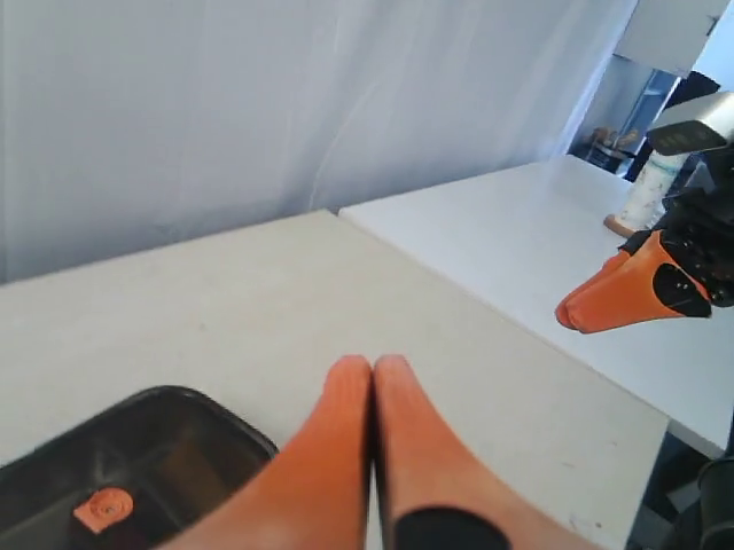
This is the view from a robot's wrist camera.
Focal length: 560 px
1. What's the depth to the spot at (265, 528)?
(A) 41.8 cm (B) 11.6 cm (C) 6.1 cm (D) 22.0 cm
C
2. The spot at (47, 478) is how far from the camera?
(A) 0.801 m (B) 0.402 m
B
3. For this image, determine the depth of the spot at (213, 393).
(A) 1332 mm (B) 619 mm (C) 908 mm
B
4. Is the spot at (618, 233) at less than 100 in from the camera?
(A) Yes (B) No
A
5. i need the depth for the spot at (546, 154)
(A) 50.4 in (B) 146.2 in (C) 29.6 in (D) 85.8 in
D
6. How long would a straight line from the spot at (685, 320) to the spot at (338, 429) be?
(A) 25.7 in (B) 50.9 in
B
